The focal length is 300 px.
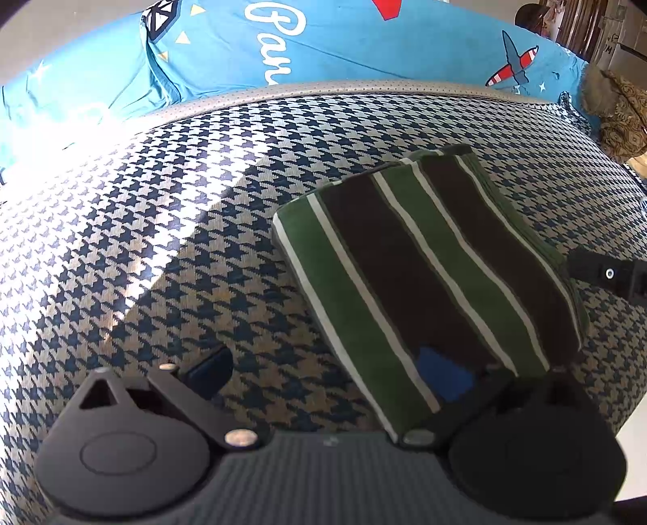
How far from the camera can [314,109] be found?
1.079 ft

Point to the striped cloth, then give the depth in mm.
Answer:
(424, 263), 179 mm

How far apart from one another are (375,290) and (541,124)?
0.517 m

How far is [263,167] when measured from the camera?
0.881 feet

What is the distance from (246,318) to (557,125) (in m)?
0.646

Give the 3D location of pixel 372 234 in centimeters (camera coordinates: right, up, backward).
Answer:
(2.7, 2.8, -18.7)

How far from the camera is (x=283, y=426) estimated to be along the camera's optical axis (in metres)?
0.157

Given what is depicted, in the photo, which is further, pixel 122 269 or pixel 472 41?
pixel 472 41

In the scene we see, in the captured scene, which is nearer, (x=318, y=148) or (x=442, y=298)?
(x=442, y=298)

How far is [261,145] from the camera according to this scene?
285 mm

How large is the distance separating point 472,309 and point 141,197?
29.4 centimetres

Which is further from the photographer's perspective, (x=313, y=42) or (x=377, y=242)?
(x=313, y=42)

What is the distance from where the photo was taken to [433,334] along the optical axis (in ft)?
0.526

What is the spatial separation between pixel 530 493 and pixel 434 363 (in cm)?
8.4

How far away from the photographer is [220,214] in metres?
0.239

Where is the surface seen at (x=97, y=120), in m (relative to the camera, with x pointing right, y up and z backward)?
(-0.326, 0.222, -0.284)

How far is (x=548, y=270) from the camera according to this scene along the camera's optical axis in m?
0.172

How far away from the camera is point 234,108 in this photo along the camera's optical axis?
33.2 centimetres
